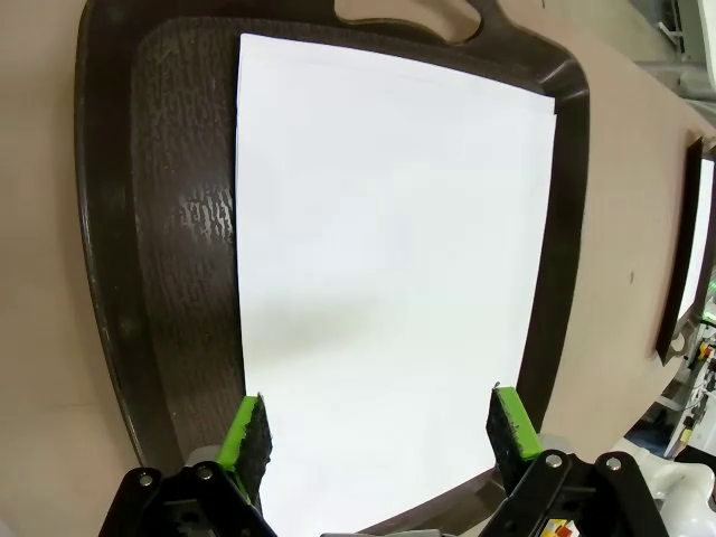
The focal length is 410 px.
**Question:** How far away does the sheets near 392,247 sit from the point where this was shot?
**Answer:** 20.5 cm

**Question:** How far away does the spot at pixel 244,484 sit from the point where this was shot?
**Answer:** 9.7 cm

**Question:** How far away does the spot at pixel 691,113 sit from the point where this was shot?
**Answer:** 46.3 cm

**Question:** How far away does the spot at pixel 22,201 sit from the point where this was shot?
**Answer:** 12.0 cm

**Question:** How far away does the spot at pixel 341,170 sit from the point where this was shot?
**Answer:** 17.9 cm

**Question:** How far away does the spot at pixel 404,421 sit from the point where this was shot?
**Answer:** 24.7 cm

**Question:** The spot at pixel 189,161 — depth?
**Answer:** 14.8 cm

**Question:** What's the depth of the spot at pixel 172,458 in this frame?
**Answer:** 17.1 cm

